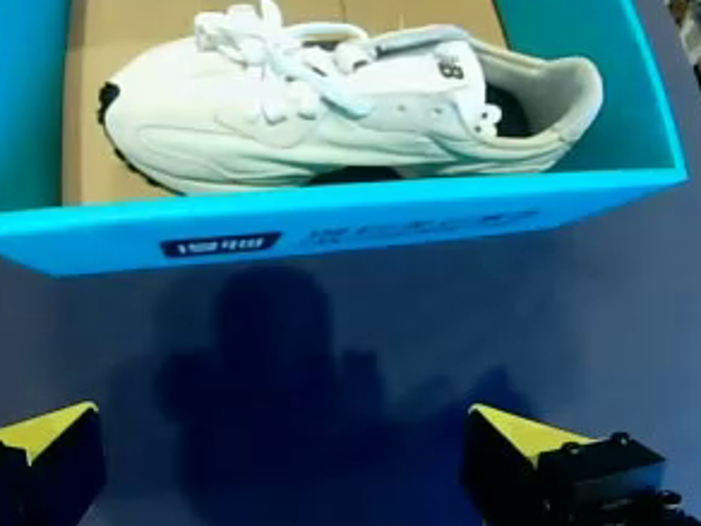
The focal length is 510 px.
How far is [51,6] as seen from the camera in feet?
0.813

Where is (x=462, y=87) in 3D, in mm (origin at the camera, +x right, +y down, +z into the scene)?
(59, -88, 243)

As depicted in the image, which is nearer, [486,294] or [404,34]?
[404,34]

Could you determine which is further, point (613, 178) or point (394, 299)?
point (394, 299)

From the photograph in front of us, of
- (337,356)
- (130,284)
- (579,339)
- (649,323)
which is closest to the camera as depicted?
(130,284)

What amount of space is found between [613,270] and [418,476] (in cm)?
23.9

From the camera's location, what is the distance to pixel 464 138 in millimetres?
248

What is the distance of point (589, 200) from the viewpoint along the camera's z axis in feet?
0.880

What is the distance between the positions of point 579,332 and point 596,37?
22.6 cm

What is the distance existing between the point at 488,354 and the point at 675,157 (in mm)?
187

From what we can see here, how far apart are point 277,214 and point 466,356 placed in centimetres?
21.3

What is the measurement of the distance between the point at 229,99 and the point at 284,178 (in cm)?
5.2

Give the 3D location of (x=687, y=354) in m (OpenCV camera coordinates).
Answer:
(0.344, 0.096, 0.424)

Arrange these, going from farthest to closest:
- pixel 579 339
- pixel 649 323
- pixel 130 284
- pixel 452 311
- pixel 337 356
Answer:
pixel 649 323 > pixel 579 339 > pixel 452 311 > pixel 337 356 > pixel 130 284

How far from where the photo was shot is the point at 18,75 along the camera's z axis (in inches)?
7.82

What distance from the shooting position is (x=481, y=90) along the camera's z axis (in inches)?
9.63

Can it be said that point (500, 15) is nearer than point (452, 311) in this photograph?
No

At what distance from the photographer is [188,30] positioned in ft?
1.039

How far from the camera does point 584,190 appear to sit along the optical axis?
0.235m

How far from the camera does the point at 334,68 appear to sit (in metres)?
0.245

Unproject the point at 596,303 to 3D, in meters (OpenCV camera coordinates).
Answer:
(0.209, 0.036, 0.391)

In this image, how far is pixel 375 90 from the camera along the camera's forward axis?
23.8cm

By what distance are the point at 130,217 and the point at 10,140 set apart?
93mm
